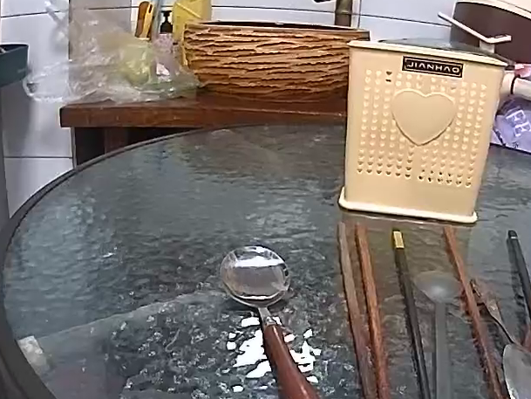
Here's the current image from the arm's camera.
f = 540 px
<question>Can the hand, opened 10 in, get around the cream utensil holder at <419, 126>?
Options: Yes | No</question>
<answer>Yes</answer>
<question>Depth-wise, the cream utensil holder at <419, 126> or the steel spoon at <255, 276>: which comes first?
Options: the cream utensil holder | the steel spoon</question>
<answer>the steel spoon</answer>
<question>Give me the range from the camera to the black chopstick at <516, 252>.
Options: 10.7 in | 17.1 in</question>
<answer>17.1 in</answer>
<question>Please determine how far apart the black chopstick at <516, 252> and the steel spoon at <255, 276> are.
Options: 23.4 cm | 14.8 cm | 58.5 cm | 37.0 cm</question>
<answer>23.4 cm</answer>
